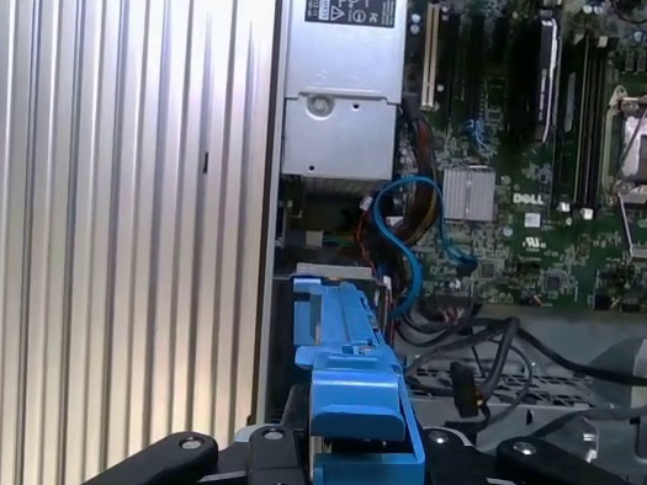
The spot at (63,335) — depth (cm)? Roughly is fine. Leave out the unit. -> 44
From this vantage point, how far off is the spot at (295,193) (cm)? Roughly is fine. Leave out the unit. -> 31
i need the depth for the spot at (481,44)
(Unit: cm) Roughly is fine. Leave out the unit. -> 42
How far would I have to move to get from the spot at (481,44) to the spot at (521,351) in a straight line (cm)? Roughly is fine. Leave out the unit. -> 27
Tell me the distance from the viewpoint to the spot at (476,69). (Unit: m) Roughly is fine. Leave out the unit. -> 0.42
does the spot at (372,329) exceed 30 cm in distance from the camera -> Nope.
